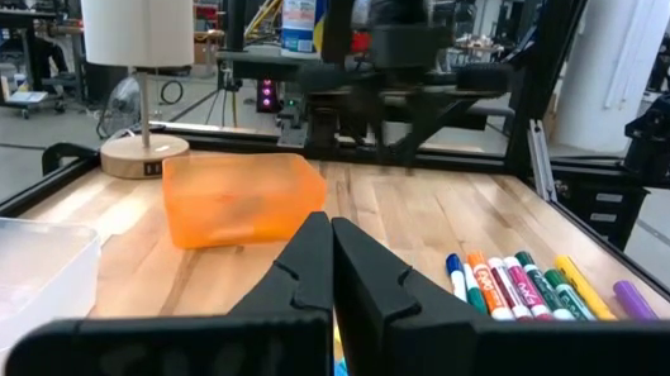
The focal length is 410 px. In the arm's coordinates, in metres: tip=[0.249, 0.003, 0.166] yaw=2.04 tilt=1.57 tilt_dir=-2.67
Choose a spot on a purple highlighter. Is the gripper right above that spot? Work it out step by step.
Purple highlighter: at (636, 305)
Going straight down, the gripper lands: below the picture
Offset right in the picture: about 0.283 m
Offset up in the picture: about 0.182 m
Picture right, in the arm's axes = (cos(yaw), sin(yaw)) = (cos(2.04), sin(2.04)) = (-0.452, 0.892)
Picture up, in the arm's axes = (-sin(yaw), cos(yaw)) = (-0.892, -0.452)
Move = offset right * picture right + offset up * picture up = 0.283 * (-0.452, 0.892) + 0.182 * (-0.892, -0.452) = (-0.290, 0.170) m
Target = tip + move = (0.249, 0.003) + (-0.290, 0.170) = (-0.041, 0.173) m
Length of the move = sqrt((-0.290)^2 + 0.170^2) = 0.336 m
Lined up (within 0.02 m)? 0.336 >= 0.02, so no
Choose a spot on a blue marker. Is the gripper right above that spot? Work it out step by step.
Blue marker: at (452, 261)
Going straight down, the gripper lands: below the picture
Offset right in the picture: about 0.147 m
Offset up in the picture: about 0.239 m
Picture right, in the arm's axes = (cos(yaw), sin(yaw)) = (cos(2.04), sin(2.04)) = (-0.452, 0.892)
Picture up, in the arm's axes = (-sin(yaw), cos(yaw)) = (-0.892, -0.452)
Move = offset right * picture right + offset up * picture up = 0.147 * (-0.452, 0.892) + 0.239 * (-0.892, -0.452) = (-0.280, 0.023) m
Target = tip + move = (0.249, 0.003) + (-0.280, 0.023) = (-0.031, 0.026) m
Length of the move = sqrt((-0.280)^2 + 0.023^2) = 0.281 m
Lined up (within 0.02 m)? 0.281 >= 0.02, so no
